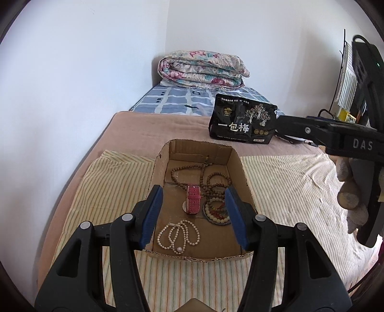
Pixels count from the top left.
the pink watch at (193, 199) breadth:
1.0 inches
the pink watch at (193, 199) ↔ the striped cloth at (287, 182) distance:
11.7 inches
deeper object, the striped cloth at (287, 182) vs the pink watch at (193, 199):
the striped cloth
